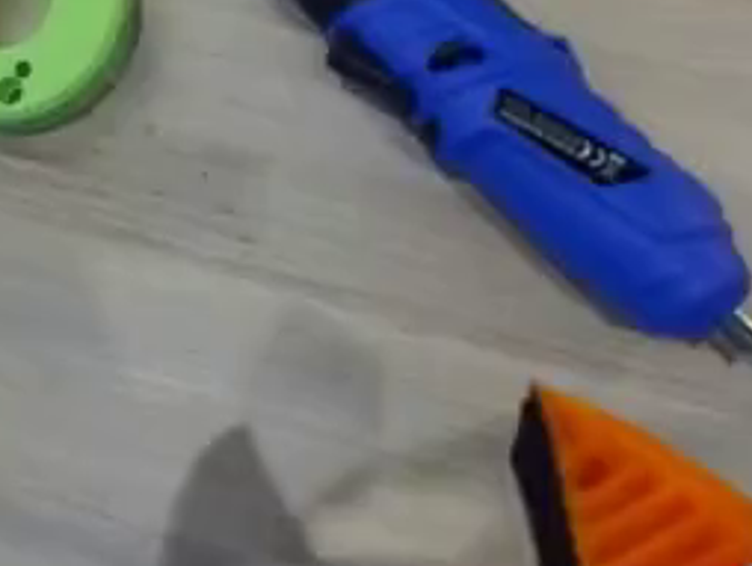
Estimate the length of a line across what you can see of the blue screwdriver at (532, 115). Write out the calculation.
Physical span ≈ 4.9 cm
Opposite edges: (472, 182), (579, 64)
Apparent span = √((579 - 472)² + (182 - 64)²) = 159 px
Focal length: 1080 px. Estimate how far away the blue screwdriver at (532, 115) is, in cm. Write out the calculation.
Distance from the camera = focal length · physical span / apparent span = 1080 · 4.9 / 159 = 33.3 cm
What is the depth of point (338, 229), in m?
0.379
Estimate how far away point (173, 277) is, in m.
0.387
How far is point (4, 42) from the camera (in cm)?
40.2
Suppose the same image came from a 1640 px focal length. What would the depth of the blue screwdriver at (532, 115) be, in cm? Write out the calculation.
Distance from the camera = focal length · physical span / apparent span = 1640 · 4.9 / 159 = 50.5 cm
